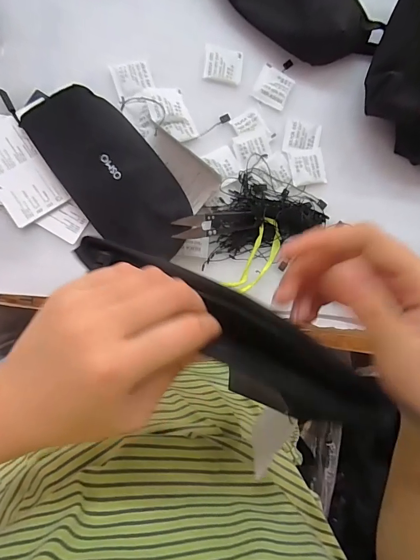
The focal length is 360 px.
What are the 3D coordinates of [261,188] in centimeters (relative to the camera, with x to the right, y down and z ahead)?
(5.4, -9.7, 37.8)

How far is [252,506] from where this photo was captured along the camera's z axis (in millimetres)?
256

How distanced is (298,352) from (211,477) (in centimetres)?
14.3

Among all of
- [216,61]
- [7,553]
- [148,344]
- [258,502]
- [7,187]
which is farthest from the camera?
[216,61]

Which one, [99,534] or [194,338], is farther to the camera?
[99,534]

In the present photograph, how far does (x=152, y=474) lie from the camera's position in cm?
26.4

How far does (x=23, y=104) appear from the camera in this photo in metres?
0.352

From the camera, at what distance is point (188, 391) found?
0.349 m

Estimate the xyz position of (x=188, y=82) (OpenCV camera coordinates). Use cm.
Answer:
(-2.3, -21.2, 38.3)

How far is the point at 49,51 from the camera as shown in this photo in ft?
1.195

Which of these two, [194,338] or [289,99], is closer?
[194,338]

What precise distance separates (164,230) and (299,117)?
0.680ft

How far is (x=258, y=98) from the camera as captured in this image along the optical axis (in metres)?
0.390

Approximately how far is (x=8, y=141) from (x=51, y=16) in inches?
5.60

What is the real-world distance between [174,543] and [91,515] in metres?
0.058

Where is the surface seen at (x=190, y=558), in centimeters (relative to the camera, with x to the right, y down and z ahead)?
(-1.2, 16.9, 21.6)

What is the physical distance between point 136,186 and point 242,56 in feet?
0.657

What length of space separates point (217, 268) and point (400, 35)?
30.3 centimetres

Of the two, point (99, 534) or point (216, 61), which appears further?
point (216, 61)

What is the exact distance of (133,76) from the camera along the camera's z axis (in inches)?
14.59

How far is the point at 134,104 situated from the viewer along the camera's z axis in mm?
368

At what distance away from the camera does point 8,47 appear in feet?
1.164

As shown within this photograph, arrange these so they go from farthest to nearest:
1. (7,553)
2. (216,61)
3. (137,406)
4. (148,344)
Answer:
(216,61), (7,553), (137,406), (148,344)
